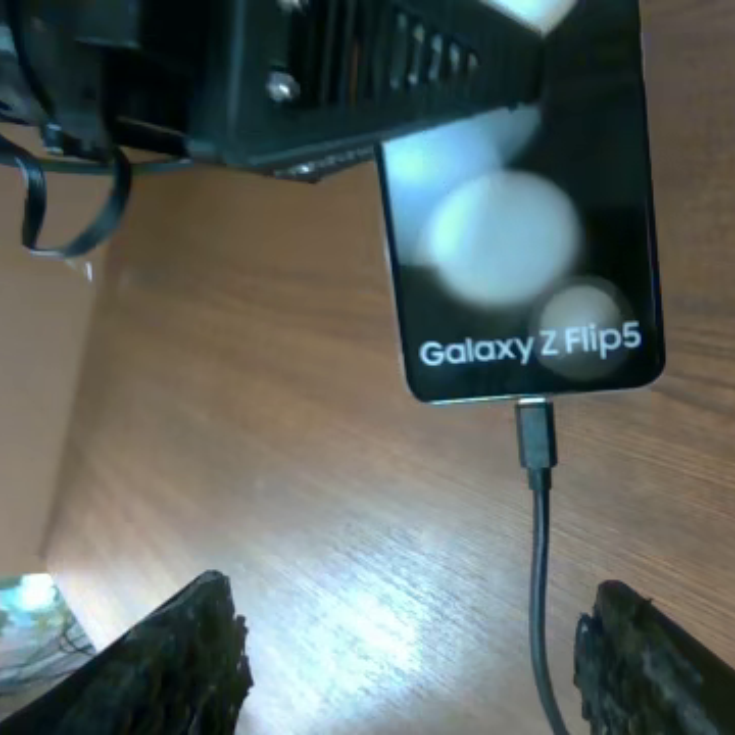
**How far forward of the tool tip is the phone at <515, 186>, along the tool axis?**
10.2 cm ahead.

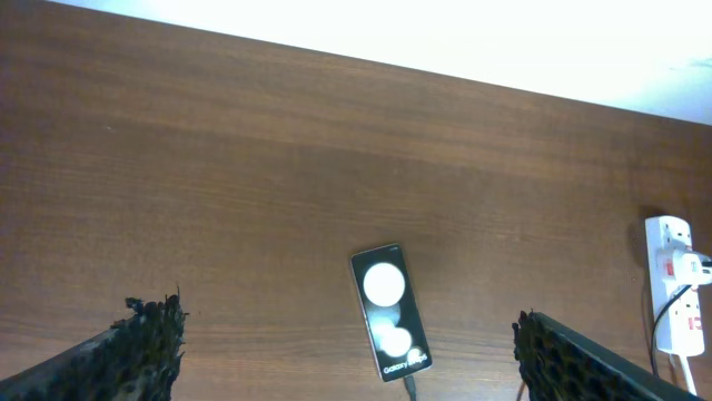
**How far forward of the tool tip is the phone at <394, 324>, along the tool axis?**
27.9 cm ahead.

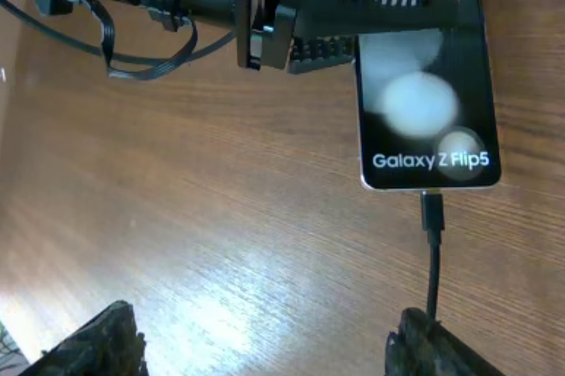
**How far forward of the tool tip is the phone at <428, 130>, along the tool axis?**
13.9 cm ahead.

